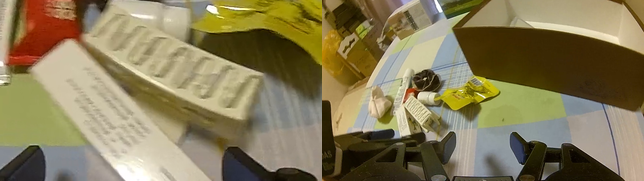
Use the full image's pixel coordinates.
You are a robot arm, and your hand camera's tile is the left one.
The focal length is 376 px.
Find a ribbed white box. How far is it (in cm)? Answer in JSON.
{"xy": [184, 74], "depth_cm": 16.8}
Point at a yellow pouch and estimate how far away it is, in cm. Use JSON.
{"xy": [284, 13], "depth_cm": 20.8}
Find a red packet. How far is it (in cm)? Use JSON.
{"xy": [48, 21], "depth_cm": 21.9}
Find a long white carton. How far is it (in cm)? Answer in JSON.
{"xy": [138, 149], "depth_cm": 14.5}
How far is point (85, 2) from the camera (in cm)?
24.8
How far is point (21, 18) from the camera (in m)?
0.243
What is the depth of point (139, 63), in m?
0.171
